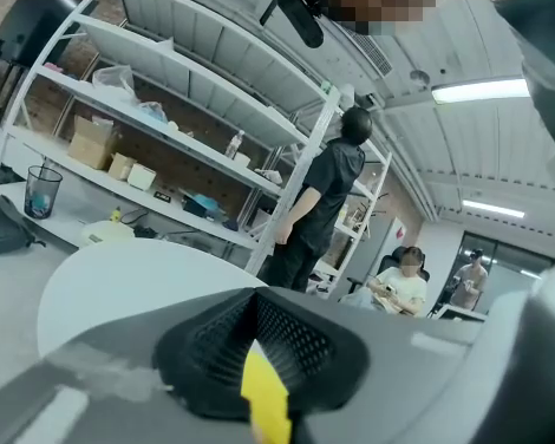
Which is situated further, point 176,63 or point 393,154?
point 393,154

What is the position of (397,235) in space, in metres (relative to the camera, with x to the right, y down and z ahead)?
(1.623, 0.216, 2.272)

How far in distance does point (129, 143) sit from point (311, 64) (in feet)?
6.401

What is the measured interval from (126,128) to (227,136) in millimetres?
873

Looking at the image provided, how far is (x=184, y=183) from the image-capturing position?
4.485 feet

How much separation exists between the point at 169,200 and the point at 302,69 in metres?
1.898

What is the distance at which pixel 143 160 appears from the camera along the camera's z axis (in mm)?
1137

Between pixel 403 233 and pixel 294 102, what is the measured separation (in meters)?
2.238

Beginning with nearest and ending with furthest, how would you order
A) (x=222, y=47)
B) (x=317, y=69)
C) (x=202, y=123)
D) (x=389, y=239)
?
(x=222, y=47), (x=202, y=123), (x=317, y=69), (x=389, y=239)

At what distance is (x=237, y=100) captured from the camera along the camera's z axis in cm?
96.2

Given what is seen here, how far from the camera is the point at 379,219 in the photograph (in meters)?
2.311

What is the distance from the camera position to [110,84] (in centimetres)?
56.3

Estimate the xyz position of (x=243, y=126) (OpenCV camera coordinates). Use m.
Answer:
(-0.272, -0.814, 1.367)

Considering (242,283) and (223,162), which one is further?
(223,162)

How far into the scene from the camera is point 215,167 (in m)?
1.404

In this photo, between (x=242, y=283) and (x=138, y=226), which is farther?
(x=138, y=226)

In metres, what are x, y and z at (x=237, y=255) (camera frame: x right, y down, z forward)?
(-0.371, 0.329, 1.682)

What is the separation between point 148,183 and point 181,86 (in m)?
0.809

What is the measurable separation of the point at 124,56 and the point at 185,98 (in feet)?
1.932

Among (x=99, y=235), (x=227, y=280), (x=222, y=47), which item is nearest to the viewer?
(x=227, y=280)

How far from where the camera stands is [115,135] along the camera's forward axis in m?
0.659

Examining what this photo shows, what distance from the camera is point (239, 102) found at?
972 millimetres

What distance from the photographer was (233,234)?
109.5 centimetres
